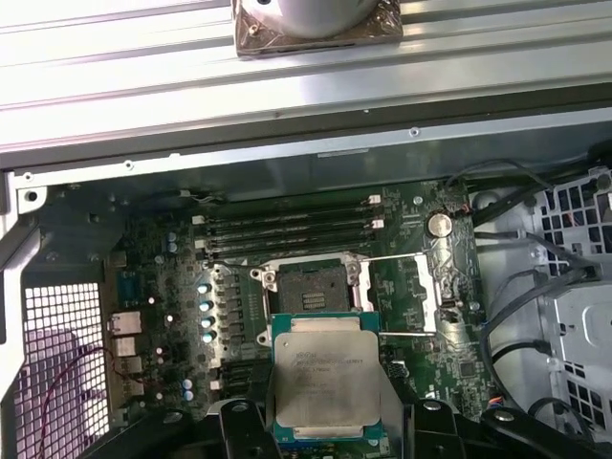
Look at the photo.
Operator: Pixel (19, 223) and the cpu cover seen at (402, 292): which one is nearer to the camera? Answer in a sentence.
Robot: Of pixel (19, 223) and the cpu cover seen at (402, 292), the shallower in depth is pixel (19, 223).
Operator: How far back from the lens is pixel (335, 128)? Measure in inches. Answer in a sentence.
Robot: The camera sees pixel (335, 128) at a depth of 7.1 inches.
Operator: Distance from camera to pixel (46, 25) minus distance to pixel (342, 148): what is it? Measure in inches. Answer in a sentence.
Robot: Relative to pixel (342, 148), pixel (46, 25) is further back by 7.3 inches.
